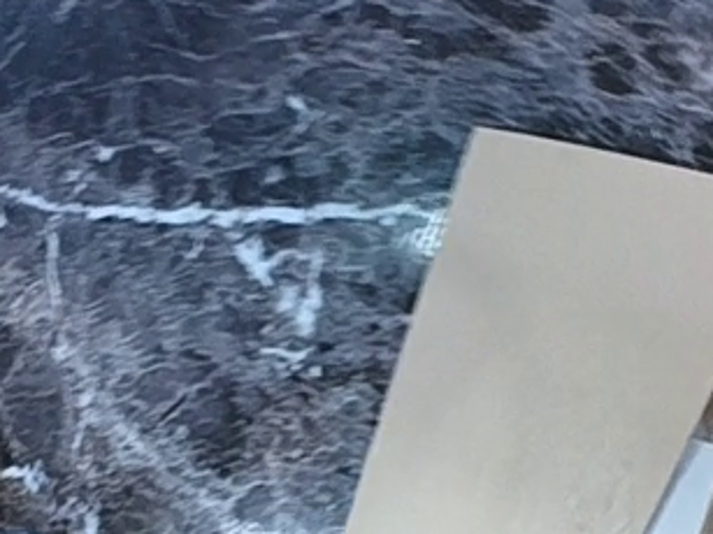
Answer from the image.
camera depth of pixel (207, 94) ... 0.30 metres.
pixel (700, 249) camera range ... 0.19 metres.
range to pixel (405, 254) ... 0.24 metres.
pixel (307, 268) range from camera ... 0.26 metres.
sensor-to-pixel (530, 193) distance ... 0.22 metres.
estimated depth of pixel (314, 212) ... 0.26 metres.
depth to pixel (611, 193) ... 0.21 metres.
